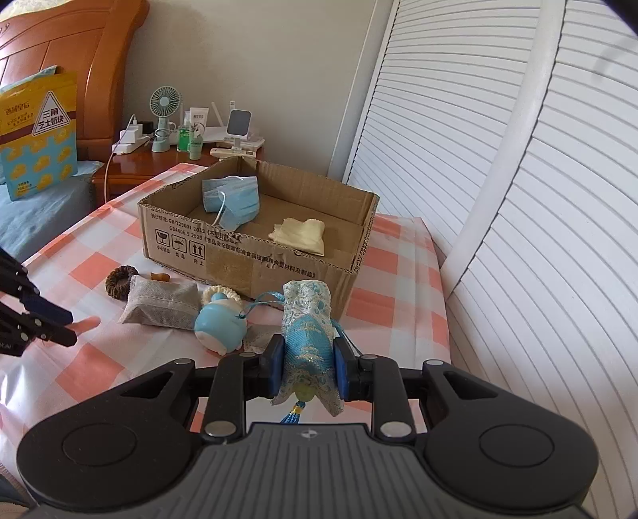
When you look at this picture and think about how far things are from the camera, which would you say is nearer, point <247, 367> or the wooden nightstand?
It's point <247, 367>.
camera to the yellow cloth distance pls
That's 39.4 cm.
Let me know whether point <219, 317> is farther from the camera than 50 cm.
no
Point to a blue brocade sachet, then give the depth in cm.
<309, 331>, 13.5 cm
